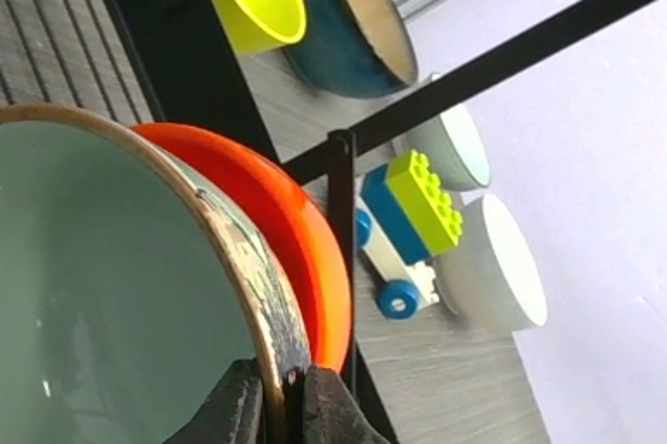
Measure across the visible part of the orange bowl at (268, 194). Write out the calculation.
Real size ≈ 7.1 cm
Opposite edges: (193, 126), (349, 328)
Apparent size = sqrt((349 - 193)^2 + (328 - 126)^2) = 255 px
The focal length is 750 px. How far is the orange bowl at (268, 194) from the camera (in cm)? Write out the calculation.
Distance = focal length * real size / apparent size = 750 * 7.1 / 255 = 20.9 cm
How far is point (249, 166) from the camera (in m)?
0.202
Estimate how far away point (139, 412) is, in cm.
18.7
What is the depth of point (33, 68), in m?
0.306
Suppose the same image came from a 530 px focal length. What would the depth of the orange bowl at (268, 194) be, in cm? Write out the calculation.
Distance = focal length * real size / apparent size = 530 * 7.1 / 255 = 14.8 cm
